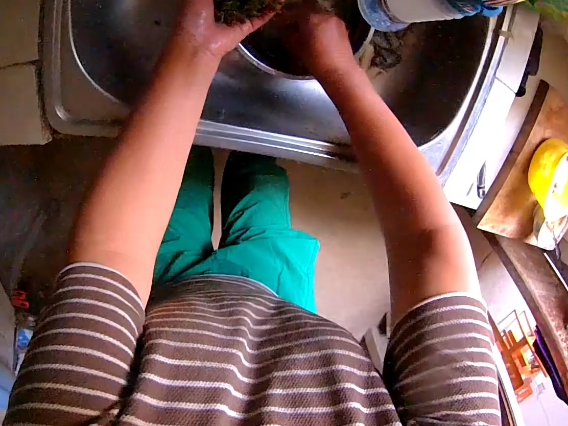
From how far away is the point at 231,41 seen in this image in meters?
0.307

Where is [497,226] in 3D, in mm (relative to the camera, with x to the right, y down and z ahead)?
(533, 19, 649)

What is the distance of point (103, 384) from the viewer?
0.152m

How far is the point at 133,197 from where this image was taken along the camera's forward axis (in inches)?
9.90

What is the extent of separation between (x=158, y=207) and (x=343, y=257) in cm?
154.0

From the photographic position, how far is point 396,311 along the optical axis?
27.1 cm

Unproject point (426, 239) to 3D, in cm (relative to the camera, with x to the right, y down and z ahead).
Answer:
(13.0, 2.1, 26.6)

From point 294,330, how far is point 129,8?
426 millimetres

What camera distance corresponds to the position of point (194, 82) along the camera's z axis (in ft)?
0.935

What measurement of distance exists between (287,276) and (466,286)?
1.315 ft

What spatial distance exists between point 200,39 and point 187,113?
0.272 ft

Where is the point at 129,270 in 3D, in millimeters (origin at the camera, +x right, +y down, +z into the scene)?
(-137, 50, 255)

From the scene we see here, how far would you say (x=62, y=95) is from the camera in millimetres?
264

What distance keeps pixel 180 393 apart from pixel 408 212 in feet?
0.814

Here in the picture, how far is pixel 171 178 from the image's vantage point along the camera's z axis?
286 millimetres

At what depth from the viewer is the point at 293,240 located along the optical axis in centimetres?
66.7

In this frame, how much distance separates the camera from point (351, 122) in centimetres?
33.9
